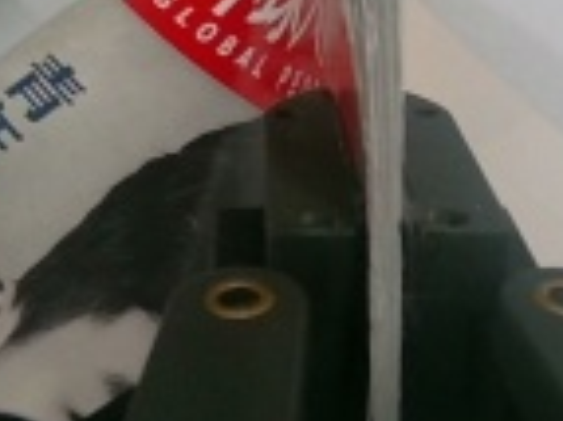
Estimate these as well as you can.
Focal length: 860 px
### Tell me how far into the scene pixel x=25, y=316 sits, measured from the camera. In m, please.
0.204 m

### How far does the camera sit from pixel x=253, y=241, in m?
0.089 m

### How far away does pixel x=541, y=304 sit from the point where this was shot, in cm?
7.3 cm

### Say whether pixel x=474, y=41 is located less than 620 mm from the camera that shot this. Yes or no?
yes

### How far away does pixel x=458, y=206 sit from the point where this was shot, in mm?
84 mm

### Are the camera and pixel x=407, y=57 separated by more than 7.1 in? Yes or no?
yes

